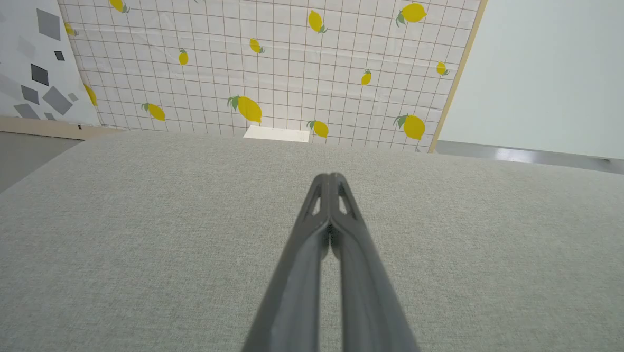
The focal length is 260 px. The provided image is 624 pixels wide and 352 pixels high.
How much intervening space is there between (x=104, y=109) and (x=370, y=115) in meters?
0.984

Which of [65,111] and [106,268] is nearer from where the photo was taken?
[106,268]

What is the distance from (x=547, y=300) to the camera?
0.220 m

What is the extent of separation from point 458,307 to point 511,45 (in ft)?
3.678

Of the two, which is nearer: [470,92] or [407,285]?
[407,285]

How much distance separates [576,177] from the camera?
0.424 m

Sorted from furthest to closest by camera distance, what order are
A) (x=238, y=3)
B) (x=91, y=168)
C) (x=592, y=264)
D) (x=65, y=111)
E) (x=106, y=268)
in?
(x=65, y=111) → (x=238, y=3) → (x=91, y=168) → (x=592, y=264) → (x=106, y=268)

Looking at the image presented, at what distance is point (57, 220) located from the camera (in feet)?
0.870

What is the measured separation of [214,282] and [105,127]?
43.32 inches

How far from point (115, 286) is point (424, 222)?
0.297 metres

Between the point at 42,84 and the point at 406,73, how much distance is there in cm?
128.8

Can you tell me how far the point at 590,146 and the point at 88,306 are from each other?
177.3 cm

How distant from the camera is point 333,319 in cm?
19.8

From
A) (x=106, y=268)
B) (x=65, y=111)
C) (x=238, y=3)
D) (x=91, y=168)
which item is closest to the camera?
(x=106, y=268)

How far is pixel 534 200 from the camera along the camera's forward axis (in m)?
0.343

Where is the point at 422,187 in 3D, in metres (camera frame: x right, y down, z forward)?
(0.149, 0.015, 0.348)

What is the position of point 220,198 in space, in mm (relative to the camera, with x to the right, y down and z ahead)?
(-105, 26, 303)

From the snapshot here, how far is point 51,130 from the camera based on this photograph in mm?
1028

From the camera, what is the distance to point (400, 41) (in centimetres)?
77.3

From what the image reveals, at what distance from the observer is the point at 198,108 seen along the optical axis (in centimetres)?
94.0

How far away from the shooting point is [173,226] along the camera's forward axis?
266mm

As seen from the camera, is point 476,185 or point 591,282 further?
point 476,185

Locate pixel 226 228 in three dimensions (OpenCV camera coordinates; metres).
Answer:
(-0.086, 0.052, 0.267)
